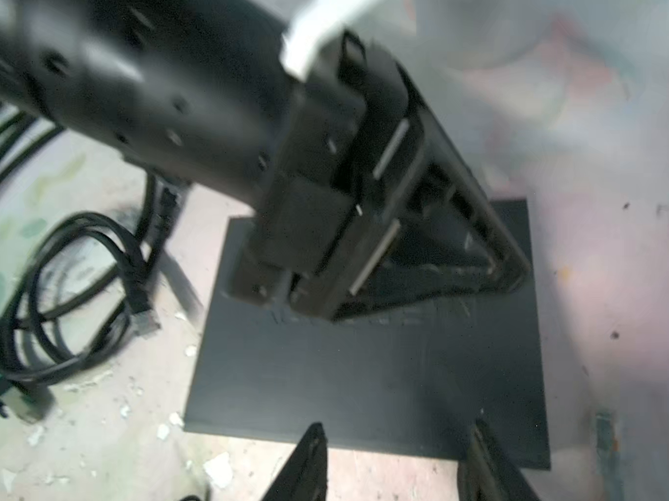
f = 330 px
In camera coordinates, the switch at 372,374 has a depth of 16 centimetres.
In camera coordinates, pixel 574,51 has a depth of 18 centimetres.
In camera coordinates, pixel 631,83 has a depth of 16 centimetres.
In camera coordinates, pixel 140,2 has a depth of 8 centimetres.
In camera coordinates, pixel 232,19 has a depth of 9 centimetres.
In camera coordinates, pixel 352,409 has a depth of 16 centimetres.
